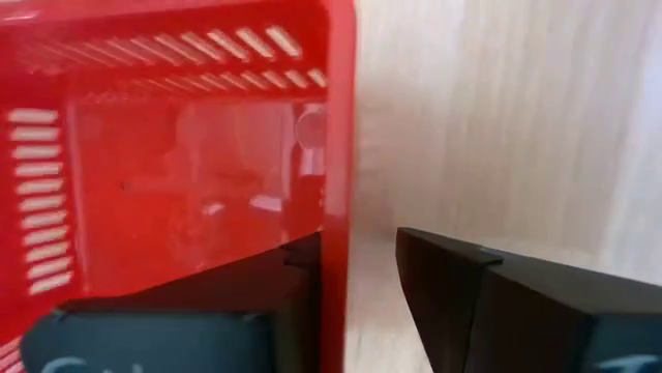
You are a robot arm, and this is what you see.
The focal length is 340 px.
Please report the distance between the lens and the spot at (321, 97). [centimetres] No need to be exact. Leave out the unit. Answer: 11
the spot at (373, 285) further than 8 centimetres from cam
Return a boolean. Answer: True
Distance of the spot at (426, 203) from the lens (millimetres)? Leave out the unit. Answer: 108
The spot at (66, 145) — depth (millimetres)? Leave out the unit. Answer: 144
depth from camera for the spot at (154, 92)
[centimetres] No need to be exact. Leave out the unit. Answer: 13
